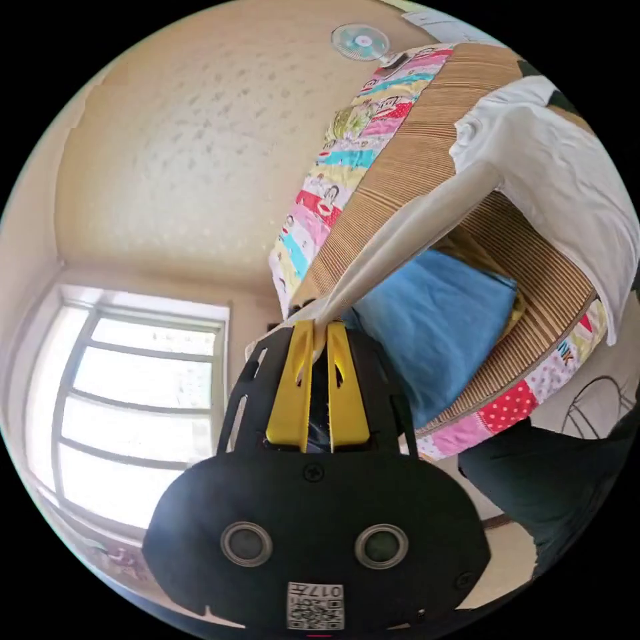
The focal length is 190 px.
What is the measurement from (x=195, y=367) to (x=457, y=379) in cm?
273.8

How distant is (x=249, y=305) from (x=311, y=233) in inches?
66.48

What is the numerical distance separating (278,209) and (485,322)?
7.394ft

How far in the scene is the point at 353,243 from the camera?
0.873m

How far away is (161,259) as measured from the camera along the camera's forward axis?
187.1cm

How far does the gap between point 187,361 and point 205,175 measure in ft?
7.383

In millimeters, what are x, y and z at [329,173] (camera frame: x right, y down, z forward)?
(51, -1241, 1241)

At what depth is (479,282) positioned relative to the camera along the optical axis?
24.8cm

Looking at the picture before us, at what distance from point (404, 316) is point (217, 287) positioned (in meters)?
2.809

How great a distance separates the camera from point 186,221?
1.635 metres

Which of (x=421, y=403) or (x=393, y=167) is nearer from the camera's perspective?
(x=421, y=403)

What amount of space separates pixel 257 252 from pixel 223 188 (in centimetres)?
91.2

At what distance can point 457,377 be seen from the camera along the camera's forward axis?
1.011ft

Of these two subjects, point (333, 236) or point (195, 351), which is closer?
point (333, 236)

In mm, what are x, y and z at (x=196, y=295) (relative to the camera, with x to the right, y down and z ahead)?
(-1790, -434, 2292)

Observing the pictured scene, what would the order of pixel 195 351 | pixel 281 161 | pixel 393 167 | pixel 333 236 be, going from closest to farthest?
1. pixel 393 167
2. pixel 333 236
3. pixel 281 161
4. pixel 195 351

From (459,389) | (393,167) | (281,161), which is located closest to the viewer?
(459,389)

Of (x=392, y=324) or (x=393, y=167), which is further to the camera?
(x=393, y=167)

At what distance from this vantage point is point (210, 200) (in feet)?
5.113

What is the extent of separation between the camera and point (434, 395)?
34.9 cm

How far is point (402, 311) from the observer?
0.387m

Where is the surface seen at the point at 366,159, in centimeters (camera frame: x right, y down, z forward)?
(26.0, -100.9, 85.9)

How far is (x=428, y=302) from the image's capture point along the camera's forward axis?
0.333m
